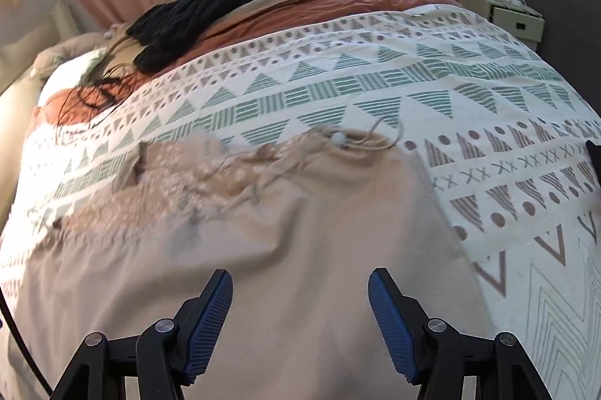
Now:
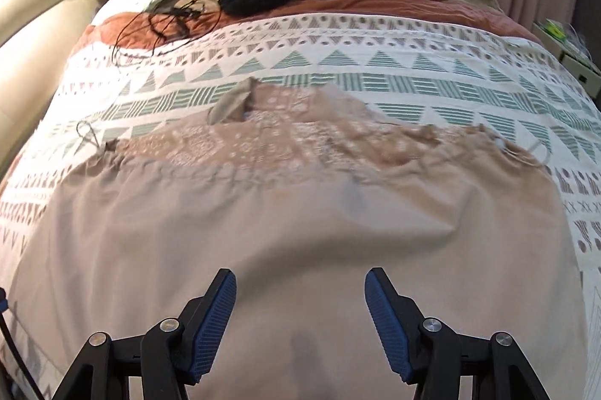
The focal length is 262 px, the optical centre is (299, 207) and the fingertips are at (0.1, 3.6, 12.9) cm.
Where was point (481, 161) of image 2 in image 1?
[315, 165]
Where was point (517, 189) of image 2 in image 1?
[367, 181]
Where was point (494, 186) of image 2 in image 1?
[340, 186]
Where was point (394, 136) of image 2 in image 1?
[234, 167]
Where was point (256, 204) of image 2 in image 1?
[134, 257]
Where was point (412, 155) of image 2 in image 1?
[249, 181]
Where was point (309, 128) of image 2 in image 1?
[172, 180]
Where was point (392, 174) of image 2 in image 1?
[232, 204]
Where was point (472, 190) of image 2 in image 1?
[300, 201]
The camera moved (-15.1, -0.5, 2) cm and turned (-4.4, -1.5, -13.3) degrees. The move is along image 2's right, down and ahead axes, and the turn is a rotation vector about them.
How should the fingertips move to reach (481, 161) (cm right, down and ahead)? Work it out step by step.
Match in image 1: (315, 165)
Lens distortion: too large to triangulate
Depth by eye ≈ 22.0 cm
Right of the camera ≈ 18.8 cm
Down from the camera ≈ -4.8 cm
From the fingertips = (right, down, depth) - fingertips = (18.8, -4.8, 22.0) - (0.1, 3.6, 12.9) = (18.7, -8.4, 9.1) cm
Would the fingertips close on that exact spot? no
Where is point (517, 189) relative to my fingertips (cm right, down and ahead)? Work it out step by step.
Match in image 1: (367, 181)
Lens distortion: too large to triangulate
Depth by eye ≈ 20.3 cm
Right of the camera ≈ 22.8 cm
Down from the camera ≈ -1.9 cm
From the fingertips = (right, down, depth) - fingertips = (22.8, -1.9, 20.3) - (0.1, 3.6, 12.9) = (22.7, -5.5, 7.4) cm
Would the fingertips close on that exact spot? no
